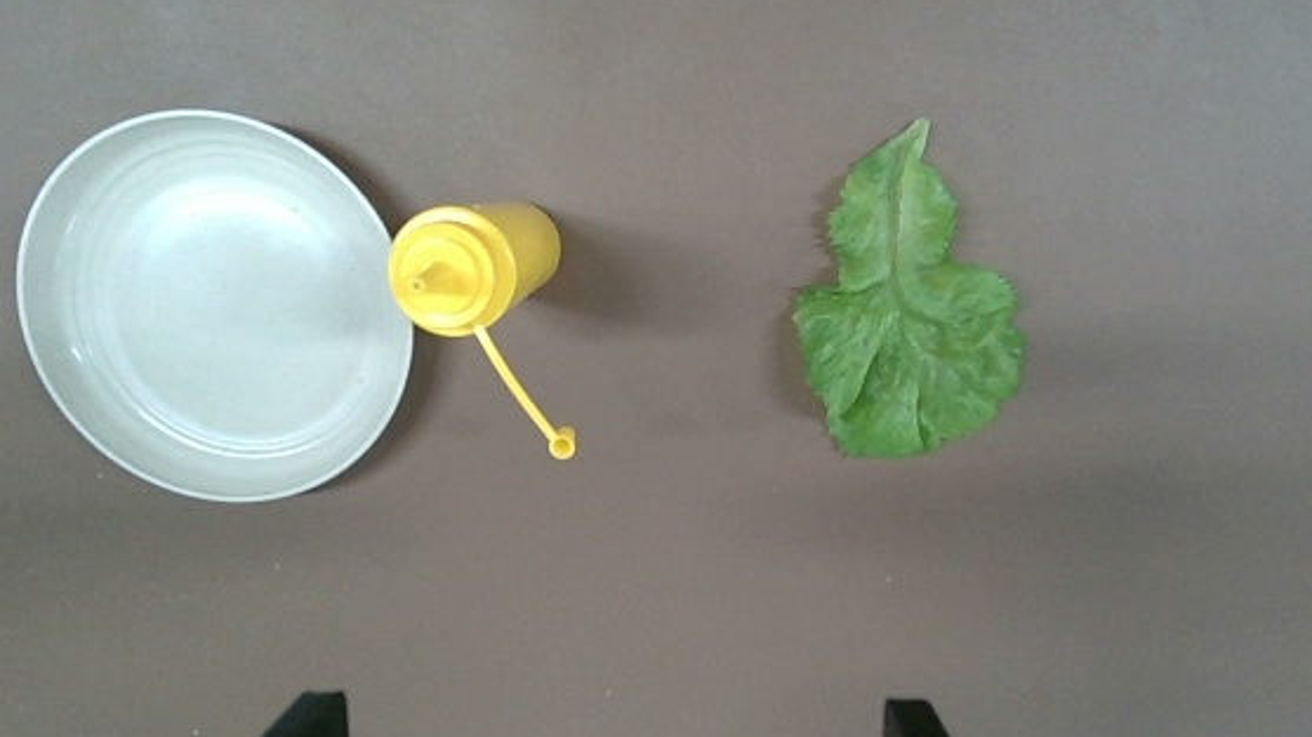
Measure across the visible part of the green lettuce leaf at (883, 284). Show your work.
Physical size: about 14.1 cm
Opposite edges: (841, 202), (961, 437)
Size in the image = sqrt((961 - 841)^2 + (437 - 202)^2) = 264 px
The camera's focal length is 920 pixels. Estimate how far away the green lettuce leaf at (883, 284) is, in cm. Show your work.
Distance = focal length * physical size / size in the image = 920 * 14.1 / 264 = 49.1 cm
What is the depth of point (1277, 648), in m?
0.518
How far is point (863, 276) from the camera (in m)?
0.455
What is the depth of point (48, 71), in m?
0.452
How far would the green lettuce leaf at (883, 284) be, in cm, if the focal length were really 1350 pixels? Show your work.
Distance = focal length * physical size / size in the image = 1350 * 14.1 / 264 = 72.1 cm
